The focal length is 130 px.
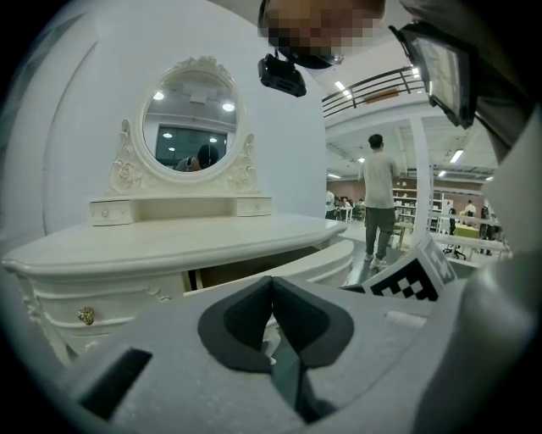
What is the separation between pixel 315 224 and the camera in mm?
398

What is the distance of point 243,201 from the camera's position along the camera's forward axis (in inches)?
19.92

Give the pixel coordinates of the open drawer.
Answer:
[279, 264]

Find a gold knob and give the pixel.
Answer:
[85, 317]

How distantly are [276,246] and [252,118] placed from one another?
2.329 ft

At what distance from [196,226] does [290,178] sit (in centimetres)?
64.8

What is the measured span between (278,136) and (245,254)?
2.479 feet

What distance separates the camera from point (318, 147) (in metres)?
0.962

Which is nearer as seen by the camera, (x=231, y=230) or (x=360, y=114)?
(x=231, y=230)

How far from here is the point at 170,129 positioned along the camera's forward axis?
1.398ft

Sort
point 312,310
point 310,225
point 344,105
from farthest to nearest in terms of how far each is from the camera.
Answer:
point 344,105
point 310,225
point 312,310

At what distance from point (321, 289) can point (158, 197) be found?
49.6 centimetres

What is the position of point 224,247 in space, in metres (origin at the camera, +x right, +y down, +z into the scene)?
(-0.075, 0.054, 0.198)

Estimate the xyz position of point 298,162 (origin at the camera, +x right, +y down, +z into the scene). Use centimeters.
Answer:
(19.0, -36.2, 83.8)

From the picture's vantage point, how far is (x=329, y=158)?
4.086 meters

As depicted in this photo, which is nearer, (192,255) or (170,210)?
(192,255)

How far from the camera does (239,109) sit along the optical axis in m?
0.553

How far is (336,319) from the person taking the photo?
0.157 ft

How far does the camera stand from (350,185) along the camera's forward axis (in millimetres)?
4695
